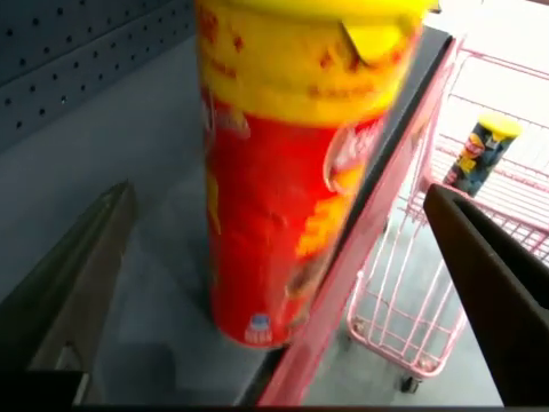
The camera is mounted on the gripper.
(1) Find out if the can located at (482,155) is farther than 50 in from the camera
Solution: Nope
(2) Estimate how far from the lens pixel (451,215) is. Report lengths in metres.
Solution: 0.112
